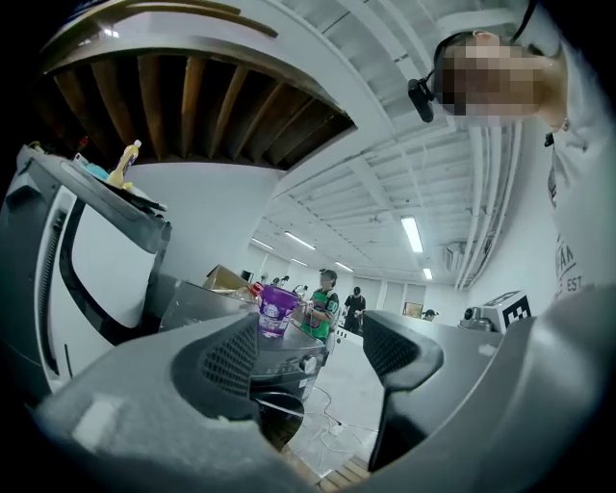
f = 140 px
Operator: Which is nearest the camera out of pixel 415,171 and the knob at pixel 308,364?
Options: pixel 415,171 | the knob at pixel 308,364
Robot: the knob at pixel 308,364
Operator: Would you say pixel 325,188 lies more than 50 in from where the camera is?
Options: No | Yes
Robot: Yes
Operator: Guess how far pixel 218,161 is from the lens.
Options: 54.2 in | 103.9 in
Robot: 54.2 in
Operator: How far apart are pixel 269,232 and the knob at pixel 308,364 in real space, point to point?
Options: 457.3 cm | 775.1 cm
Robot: 457.3 cm
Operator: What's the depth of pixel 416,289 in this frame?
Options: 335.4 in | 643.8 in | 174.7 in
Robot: 174.7 in
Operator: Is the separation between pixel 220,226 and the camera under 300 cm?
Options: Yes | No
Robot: Yes
